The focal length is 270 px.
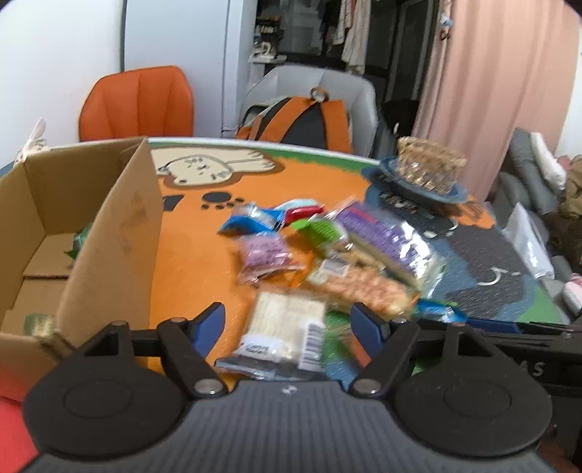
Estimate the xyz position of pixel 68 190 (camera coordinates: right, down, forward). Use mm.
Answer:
(-226, -53, 207)

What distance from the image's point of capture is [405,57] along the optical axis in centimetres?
223.3

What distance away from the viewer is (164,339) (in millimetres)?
80

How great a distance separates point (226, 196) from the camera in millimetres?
332

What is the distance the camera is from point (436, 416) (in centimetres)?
4.4

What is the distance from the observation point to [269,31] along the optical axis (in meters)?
2.304

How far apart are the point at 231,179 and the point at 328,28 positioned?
2615 mm

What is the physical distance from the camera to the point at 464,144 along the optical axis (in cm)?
139.5

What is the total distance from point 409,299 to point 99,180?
0.983 feet

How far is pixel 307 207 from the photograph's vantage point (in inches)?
11.63

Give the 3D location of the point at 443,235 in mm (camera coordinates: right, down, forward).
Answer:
(211, -10, 323)

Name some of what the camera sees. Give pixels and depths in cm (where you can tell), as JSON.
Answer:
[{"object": "pink curtain", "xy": [490, 73], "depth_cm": 107.1}, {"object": "orange chair", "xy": [138, 102], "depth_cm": 85.0}, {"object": "orange backpack", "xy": [301, 120], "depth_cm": 75.0}, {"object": "open cardboard box", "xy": [115, 254]}, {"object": "white snack pack", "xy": [284, 331], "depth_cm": 16.0}]

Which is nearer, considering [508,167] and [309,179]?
[309,179]

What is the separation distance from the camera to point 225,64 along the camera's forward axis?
89.3cm

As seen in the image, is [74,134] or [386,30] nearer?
[74,134]

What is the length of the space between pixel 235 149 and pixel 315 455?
19.25 inches

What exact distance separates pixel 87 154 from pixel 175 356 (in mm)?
232

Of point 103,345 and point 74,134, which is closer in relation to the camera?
point 103,345
